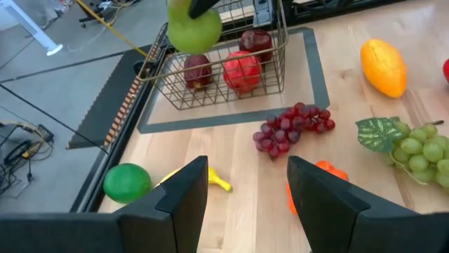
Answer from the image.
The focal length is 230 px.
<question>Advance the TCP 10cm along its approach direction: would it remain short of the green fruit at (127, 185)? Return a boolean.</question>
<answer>True</answer>
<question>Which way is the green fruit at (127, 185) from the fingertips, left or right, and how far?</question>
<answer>Should be 17.0cm to the left.</answer>
